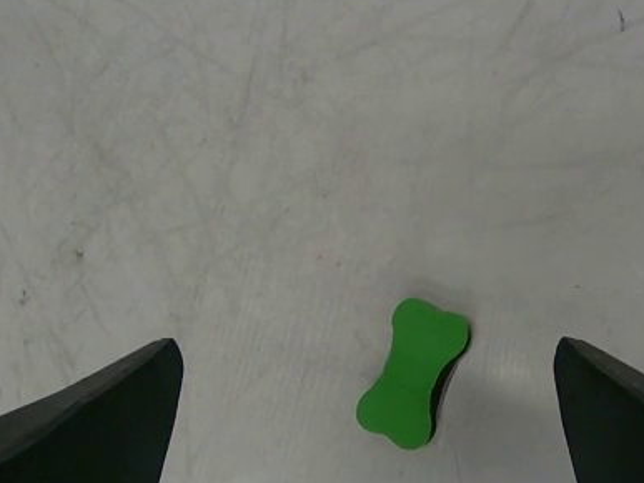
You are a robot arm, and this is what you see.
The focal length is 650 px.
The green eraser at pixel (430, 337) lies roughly 17.6 centimeters from the fingertips.
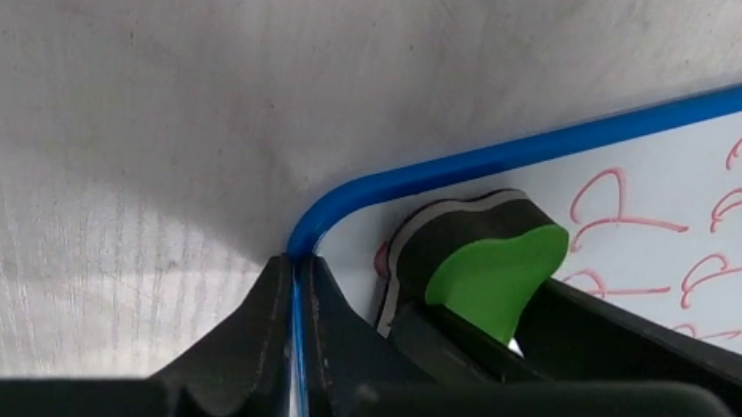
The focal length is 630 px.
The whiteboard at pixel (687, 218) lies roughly 13.6 centimeters from the fingertips.
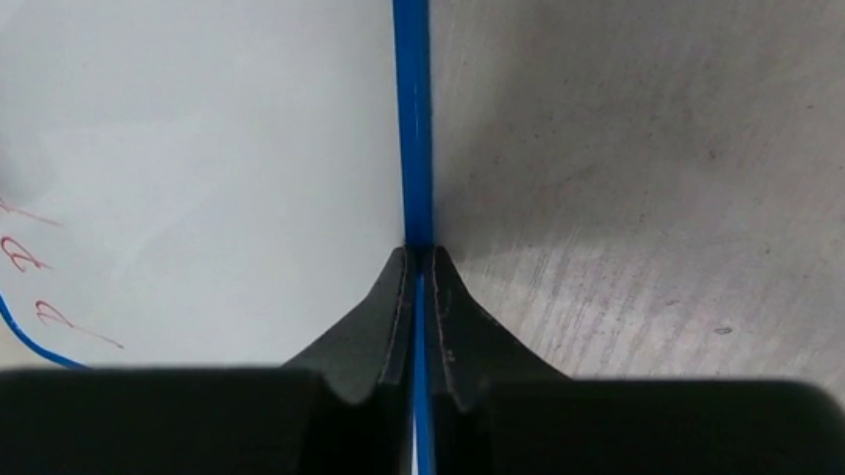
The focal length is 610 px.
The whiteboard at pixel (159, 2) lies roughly 9.1 centimeters from the fingertips.
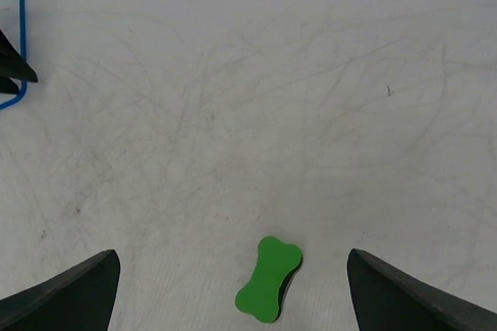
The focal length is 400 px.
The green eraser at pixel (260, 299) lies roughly 19.8 centimeters from the fingertips.
